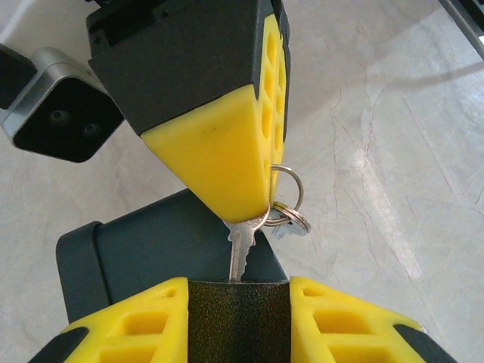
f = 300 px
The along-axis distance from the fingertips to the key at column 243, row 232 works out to 1 centimeter.
